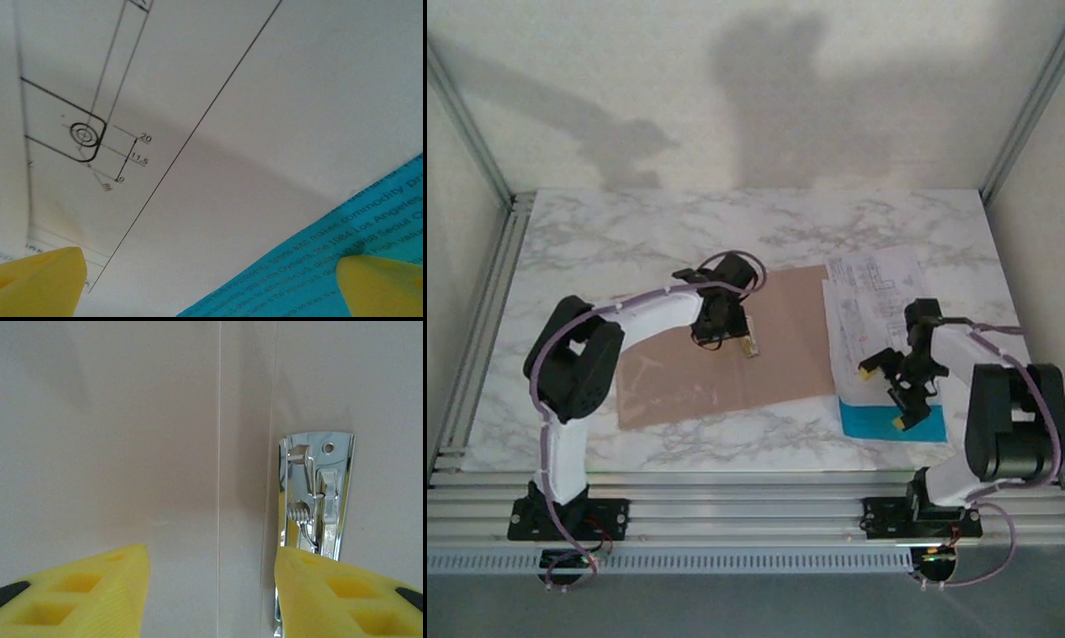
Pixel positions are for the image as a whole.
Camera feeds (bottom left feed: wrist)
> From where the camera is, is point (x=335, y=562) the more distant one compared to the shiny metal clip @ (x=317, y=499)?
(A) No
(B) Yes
(A) No
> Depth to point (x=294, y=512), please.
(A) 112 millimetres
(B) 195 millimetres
(A) 112 millimetres
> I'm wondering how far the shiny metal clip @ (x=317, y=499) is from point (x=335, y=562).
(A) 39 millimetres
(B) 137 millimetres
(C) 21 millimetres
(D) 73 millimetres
(A) 39 millimetres
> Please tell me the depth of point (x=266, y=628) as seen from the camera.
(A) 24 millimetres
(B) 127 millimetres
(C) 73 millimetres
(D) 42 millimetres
(B) 127 millimetres
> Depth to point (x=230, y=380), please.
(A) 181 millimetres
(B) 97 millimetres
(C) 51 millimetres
(B) 97 millimetres
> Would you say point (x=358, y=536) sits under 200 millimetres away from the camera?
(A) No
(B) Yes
(B) Yes
